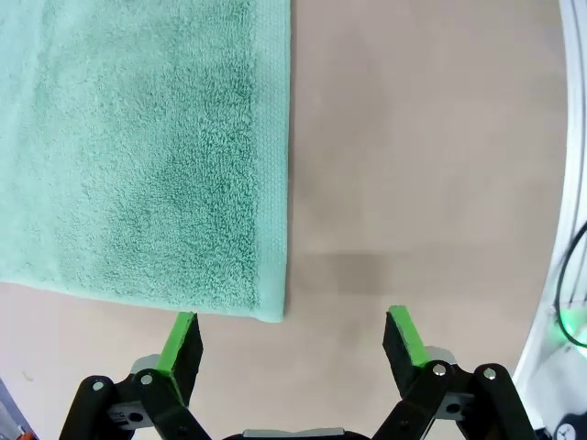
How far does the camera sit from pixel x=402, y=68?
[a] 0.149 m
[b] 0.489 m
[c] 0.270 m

a

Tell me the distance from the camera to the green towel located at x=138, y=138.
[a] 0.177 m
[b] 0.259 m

a

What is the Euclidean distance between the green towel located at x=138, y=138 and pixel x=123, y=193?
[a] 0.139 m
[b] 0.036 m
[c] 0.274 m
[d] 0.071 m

b

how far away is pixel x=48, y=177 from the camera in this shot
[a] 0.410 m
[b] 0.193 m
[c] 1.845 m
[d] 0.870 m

b

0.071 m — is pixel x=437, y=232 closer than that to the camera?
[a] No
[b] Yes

a

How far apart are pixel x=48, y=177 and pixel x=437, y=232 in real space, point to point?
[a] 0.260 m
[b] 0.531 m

a

